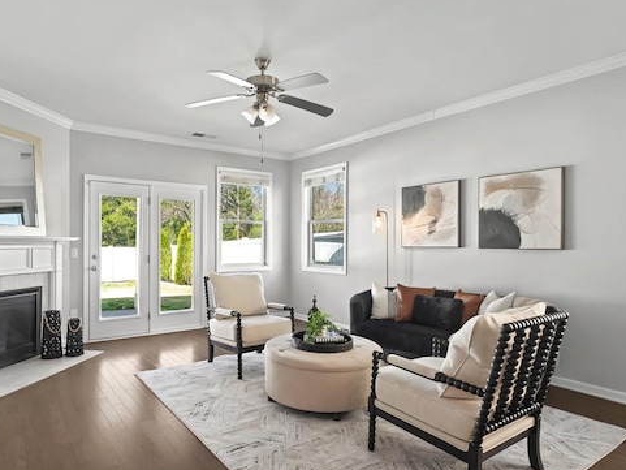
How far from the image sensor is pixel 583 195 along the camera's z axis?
406cm

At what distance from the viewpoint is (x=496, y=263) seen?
4696 millimetres

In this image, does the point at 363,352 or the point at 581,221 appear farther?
the point at 581,221

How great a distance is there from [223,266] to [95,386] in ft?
10.3

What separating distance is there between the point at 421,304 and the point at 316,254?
2.61 m

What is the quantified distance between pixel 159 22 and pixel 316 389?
292cm

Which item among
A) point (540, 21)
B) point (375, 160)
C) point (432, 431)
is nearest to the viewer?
point (432, 431)

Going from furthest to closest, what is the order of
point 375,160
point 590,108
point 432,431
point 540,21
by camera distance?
point 375,160 → point 590,108 → point 540,21 → point 432,431

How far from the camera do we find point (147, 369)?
4.39 metres

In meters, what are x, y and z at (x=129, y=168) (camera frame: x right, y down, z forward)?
(-2.61, -0.94, 5.80)

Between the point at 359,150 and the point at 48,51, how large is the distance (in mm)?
4129

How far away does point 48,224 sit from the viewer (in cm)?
493

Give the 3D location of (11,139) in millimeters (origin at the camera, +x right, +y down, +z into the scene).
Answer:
(-3303, -1039, 4365)

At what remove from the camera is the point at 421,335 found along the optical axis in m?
4.38

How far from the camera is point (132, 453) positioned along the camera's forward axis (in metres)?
2.67

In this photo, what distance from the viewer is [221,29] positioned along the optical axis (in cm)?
305

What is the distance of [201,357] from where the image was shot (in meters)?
4.88

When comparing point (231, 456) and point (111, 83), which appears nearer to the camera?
point (231, 456)

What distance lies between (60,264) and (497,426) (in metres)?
4.87

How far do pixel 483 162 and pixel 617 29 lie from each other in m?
1.71

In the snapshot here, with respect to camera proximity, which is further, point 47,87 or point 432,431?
point 47,87

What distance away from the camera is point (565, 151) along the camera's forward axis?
419 centimetres

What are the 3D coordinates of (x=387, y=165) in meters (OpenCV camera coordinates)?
(1.00, -0.94, 5.90)
